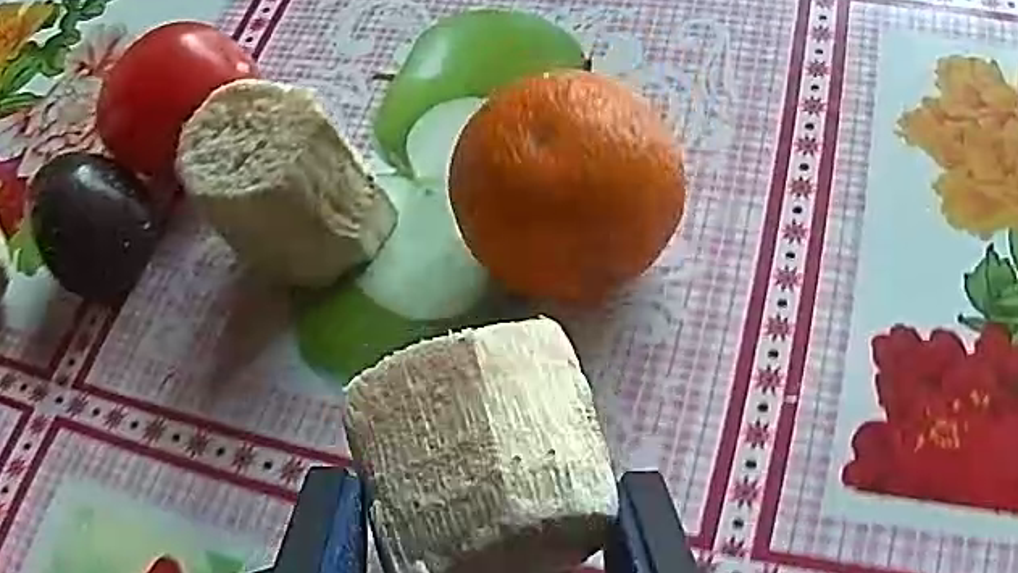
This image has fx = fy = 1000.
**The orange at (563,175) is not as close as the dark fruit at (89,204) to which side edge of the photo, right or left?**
Left.

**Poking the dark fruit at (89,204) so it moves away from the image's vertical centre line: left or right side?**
Right.

